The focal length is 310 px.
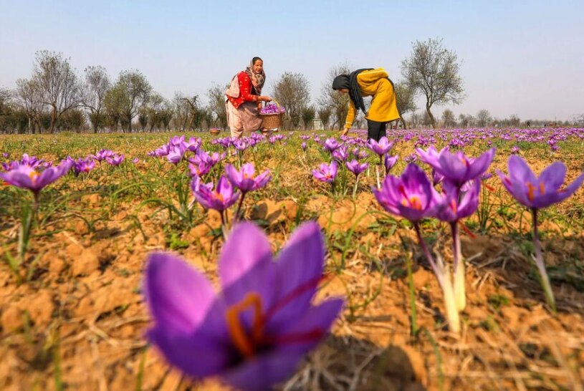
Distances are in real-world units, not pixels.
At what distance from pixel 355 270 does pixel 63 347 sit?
1.21 m

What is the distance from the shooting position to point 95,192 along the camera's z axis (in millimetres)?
2258

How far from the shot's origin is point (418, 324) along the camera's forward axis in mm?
1169

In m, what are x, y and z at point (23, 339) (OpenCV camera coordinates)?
(-0.87, 0.47, 1.01)

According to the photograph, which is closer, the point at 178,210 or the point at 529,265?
the point at 529,265

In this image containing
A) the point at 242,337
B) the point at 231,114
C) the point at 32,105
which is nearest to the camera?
the point at 242,337

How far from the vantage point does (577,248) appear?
1737 mm

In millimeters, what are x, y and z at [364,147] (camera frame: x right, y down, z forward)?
(1622, -1084, 6984)

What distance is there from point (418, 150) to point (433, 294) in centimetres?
68

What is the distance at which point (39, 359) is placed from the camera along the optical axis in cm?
94

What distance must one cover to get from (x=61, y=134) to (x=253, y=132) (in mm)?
22221

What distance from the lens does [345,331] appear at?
3.73ft

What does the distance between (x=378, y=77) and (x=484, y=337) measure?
613 centimetres

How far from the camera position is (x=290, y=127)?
48156 mm

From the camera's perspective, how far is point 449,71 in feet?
133

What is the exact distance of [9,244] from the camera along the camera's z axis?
156 centimetres

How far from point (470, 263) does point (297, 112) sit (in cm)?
5200

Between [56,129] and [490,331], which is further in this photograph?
[56,129]

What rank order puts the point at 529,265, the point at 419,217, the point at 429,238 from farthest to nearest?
1. the point at 429,238
2. the point at 529,265
3. the point at 419,217

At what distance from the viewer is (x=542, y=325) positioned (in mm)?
1087

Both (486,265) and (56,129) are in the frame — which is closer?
(486,265)

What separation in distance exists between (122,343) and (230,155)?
3.29 m

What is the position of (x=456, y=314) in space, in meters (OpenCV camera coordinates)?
(0.57, 0.41, 1.08)
